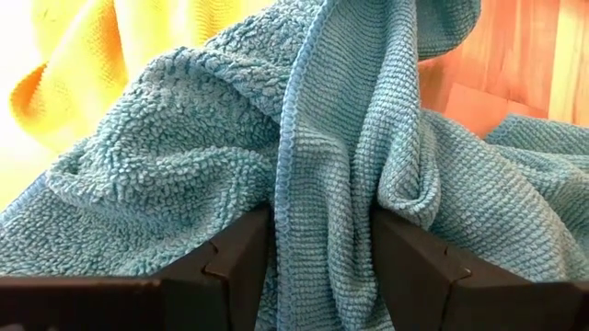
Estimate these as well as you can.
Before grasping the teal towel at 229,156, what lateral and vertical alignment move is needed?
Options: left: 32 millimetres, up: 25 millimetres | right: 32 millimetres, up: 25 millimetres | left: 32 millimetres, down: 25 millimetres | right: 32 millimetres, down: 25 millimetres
left: 32 millimetres, up: 25 millimetres
